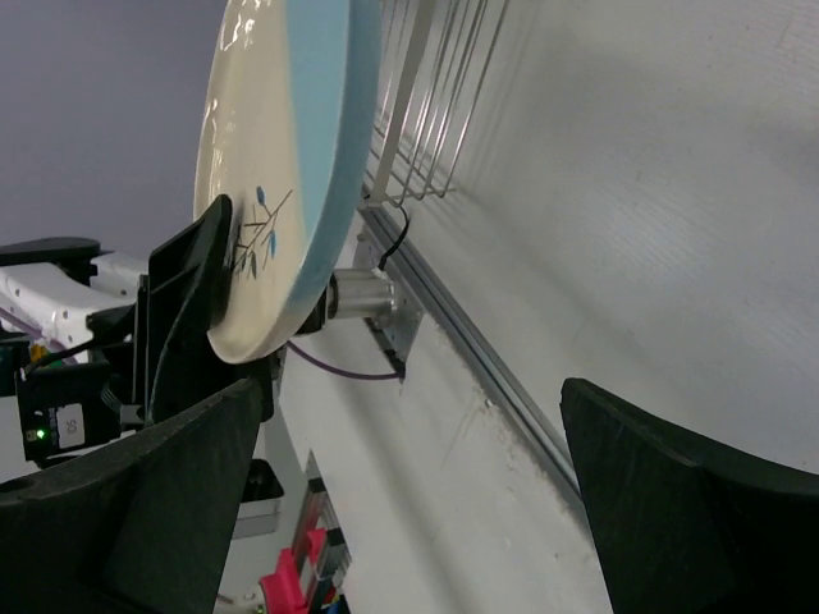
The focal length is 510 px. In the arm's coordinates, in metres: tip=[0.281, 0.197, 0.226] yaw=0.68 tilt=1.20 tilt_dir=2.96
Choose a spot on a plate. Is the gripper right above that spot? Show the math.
Plate: pixel (294, 70)
Where the gripper would land: (786, 338)
Error right in the image ≈ -0.067 m
Error up in the image ≈ 0.115 m
Image right, in the arm's axes = (cos(yaw), sin(yaw)) = (cos(0.68), sin(0.68)) = (0.778, 0.629)
Image up, in the arm's axes = (-sin(yaw), cos(yaw)) = (-0.629, 0.778)
Move = error right · image right + error up · image up = -0.067 · (0.778, 0.629) + 0.115 · (-0.629, 0.778) = (-0.124, 0.047) m
Target = tip + move = (0.281, 0.197) + (-0.124, 0.047) = (0.157, 0.244) m
Distance to move = √((-0.124)² + 0.047²) = 0.133 m
Lined up (within 0.02 m)? 0.133 ≥ 0.02, so no
